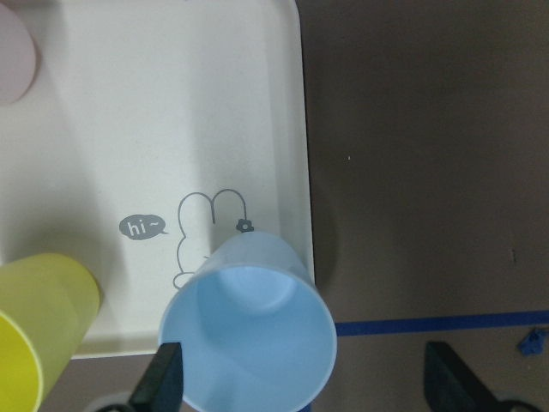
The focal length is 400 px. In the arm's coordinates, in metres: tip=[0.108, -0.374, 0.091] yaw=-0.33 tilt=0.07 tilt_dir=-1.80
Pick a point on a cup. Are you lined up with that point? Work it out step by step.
Cup: pixel (48, 292)
Going straight down, the gripper lands at: (296, 270)
Error right in the picture ~ -0.127 m
Error up in the picture ~ 0.010 m, after correcting for the viewing angle (in raw pixels, the point is below the landing spot)
Picture right, in the arm's axes = (cos(yaw), sin(yaw)) = (cos(-0.33), sin(-0.33)) = (0.946, -0.324)
Picture up, in the arm's axes = (-sin(yaw), cos(yaw)) = (0.324, 0.946)
Move = error right * picture right + error up * picture up = -0.127 * (0.946, -0.324) + 0.010 * (0.324, 0.946) = (-0.117, 0.051) m
New position = tip + move = (0.108, -0.374) + (-0.117, 0.051) = (-0.009, -0.323) m
Distance to move = sqrt((-0.117)**2 + 0.051**2) = 0.128 m
Lined up (within 0.02 m)? 0.128 >= 0.02, so no
